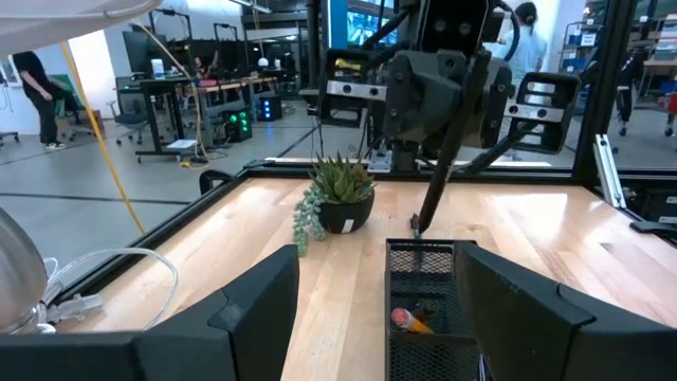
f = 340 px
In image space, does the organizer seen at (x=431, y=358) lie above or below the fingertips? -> below
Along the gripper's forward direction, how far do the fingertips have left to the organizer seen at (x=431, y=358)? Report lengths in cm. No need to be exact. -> 12
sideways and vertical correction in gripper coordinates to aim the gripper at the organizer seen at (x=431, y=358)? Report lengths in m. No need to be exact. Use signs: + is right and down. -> [0.06, 0.16]
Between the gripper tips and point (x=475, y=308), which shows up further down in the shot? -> point (x=475, y=308)
